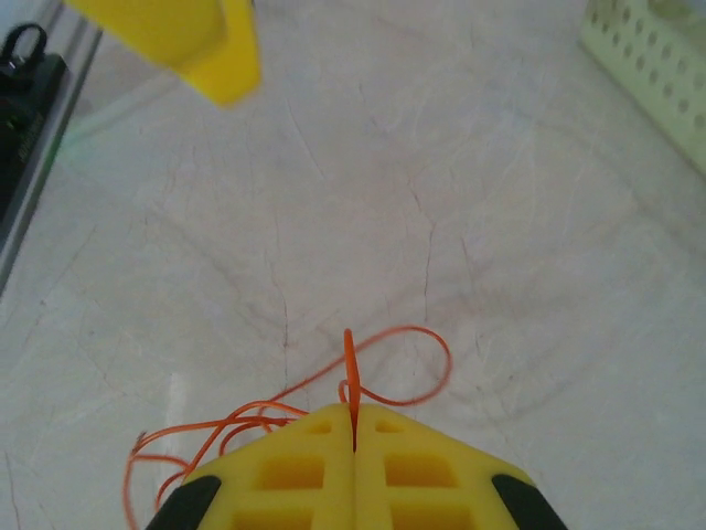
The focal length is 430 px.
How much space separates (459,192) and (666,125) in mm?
137

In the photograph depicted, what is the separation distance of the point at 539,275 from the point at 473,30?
0.766ft

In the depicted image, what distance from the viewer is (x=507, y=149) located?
0.878 ft

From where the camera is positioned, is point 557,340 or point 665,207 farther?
point 665,207

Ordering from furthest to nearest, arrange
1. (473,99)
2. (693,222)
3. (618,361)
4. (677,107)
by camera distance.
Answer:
(473,99), (677,107), (693,222), (618,361)

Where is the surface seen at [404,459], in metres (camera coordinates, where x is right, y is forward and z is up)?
(0.009, 0.071, -0.032)

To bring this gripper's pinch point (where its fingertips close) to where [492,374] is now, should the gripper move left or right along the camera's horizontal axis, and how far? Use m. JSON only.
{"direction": "right", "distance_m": 0.062}

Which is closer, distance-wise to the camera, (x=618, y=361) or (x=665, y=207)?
(x=618, y=361)

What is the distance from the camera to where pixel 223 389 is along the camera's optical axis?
0.633 feet

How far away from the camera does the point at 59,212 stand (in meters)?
0.259

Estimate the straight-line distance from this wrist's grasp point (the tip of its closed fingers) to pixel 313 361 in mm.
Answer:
107

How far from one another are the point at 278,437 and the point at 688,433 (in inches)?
7.12

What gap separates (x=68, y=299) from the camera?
224 millimetres

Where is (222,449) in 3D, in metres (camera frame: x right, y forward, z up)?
(-0.052, 0.179, -0.076)

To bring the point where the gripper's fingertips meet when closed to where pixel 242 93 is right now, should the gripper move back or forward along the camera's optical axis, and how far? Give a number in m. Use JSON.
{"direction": "forward", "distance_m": 0.030}

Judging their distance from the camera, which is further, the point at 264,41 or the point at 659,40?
the point at 264,41

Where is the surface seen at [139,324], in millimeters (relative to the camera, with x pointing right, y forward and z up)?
(-103, 214, -29)

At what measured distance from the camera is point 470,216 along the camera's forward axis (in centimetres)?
24.0

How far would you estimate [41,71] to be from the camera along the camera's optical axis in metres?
0.328

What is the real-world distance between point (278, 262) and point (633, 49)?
0.261m

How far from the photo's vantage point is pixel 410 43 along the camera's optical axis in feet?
1.115

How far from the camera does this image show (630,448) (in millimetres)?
170

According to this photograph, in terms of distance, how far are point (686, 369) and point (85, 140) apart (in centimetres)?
36.9

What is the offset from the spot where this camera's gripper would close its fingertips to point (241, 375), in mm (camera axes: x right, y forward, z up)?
(-50, 103, -14)

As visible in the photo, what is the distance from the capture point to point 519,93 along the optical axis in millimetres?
298

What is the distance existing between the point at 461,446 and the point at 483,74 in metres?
0.304

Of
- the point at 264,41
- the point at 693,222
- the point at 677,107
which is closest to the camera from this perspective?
the point at 693,222
